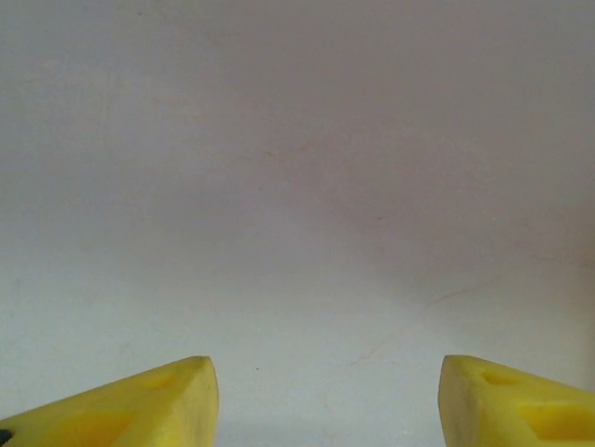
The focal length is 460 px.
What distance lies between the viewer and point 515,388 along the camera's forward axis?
0.241 ft

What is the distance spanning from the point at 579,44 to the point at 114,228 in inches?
8.72

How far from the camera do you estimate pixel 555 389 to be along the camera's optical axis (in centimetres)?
7.3

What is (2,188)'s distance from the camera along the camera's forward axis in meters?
0.17

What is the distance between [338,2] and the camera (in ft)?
0.61

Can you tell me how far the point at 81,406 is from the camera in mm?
74

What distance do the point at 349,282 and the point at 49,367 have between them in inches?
4.53

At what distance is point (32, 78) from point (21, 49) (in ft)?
0.03

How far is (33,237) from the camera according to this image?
0.549ft

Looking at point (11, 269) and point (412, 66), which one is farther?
point (412, 66)

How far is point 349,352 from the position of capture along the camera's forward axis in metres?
0.19

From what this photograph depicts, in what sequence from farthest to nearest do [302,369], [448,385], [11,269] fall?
[302,369], [11,269], [448,385]

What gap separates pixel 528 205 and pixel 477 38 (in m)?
0.08

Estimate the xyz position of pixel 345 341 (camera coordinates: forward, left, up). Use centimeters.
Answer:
(19.1, -2.0, -4.8)

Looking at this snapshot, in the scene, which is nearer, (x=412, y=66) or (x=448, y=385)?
(x=448, y=385)

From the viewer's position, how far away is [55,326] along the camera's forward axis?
17.0 cm

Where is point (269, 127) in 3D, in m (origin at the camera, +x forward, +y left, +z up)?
(0.182, 0.011, 0.038)

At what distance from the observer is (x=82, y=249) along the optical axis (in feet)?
0.56

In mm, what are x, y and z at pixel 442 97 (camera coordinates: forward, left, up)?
(196, -63, 55)

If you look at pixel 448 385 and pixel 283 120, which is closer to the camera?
pixel 448 385

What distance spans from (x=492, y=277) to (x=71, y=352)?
0.568 feet

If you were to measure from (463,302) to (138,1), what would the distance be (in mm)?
179

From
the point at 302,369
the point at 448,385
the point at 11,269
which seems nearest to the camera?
the point at 448,385
